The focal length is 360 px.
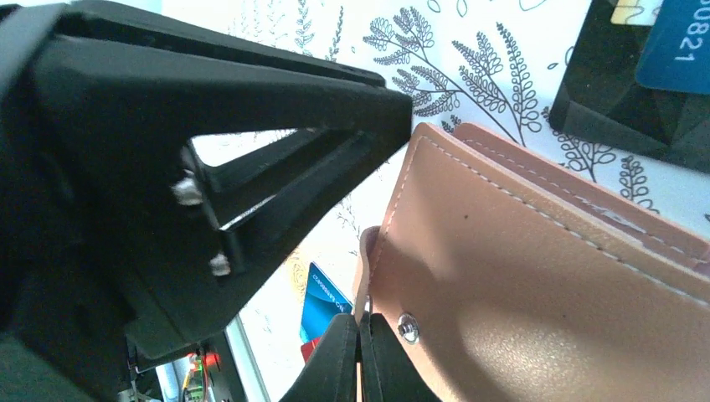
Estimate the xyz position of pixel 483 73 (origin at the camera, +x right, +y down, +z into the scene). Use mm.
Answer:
(34, -35, 94)

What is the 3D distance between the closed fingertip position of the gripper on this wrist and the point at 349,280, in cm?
6.3

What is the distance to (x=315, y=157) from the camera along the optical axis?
0.116 meters

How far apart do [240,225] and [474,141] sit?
0.067 metres

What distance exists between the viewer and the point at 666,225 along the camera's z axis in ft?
0.217

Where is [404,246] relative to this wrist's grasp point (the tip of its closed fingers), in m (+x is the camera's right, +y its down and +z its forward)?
(0.012, -0.022, 0.010)

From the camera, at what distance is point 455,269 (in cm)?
9.0

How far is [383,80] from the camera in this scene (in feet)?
0.357

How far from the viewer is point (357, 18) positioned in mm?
131

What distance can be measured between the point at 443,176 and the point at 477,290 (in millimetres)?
29

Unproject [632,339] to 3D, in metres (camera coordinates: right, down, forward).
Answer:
(0.049, 0.024, 0.063)

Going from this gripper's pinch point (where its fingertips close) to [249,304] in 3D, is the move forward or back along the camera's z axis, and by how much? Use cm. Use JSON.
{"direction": "forward", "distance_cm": 17.4}

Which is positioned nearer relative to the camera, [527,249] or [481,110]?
[527,249]

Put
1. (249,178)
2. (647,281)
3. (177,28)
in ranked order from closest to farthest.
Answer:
1. (647,281)
2. (177,28)
3. (249,178)

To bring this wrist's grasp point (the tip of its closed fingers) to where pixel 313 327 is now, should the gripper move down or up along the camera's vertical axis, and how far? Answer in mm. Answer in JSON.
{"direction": "down", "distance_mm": 31}

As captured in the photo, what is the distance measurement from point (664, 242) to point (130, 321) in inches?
4.19

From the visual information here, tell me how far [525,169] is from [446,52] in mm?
42

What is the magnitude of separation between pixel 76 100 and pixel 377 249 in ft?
0.284

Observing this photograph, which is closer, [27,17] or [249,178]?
[27,17]

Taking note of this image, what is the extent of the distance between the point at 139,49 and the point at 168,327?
5.7cm

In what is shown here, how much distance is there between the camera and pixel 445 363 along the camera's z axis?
0.095 metres

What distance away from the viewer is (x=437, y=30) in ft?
0.342

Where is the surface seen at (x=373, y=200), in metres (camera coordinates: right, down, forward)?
(0.007, -0.001, 0.138)

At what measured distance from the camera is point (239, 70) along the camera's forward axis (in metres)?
0.068

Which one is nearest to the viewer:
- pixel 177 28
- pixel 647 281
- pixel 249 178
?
pixel 647 281

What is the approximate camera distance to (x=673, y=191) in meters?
0.067

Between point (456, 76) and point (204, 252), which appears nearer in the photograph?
point (204, 252)
